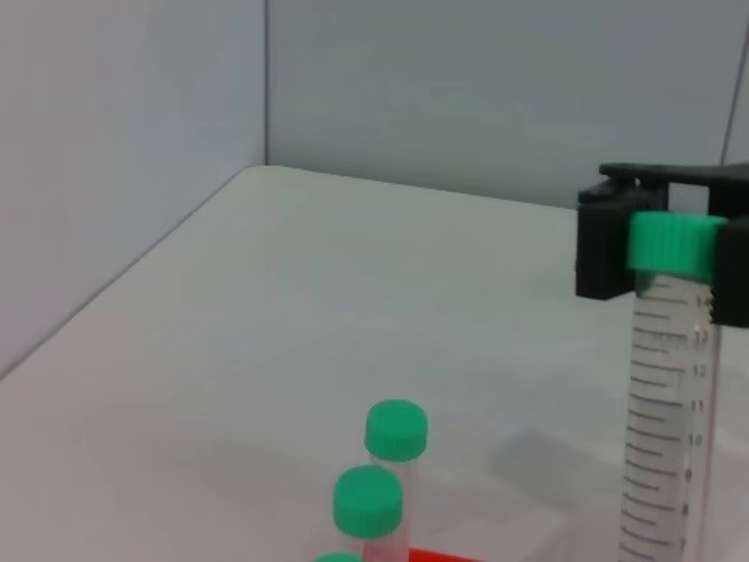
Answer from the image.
Input: For a two-finger grasp, how wide is the cap at (397, 422), in centimeters?
Output: ~2.0 cm
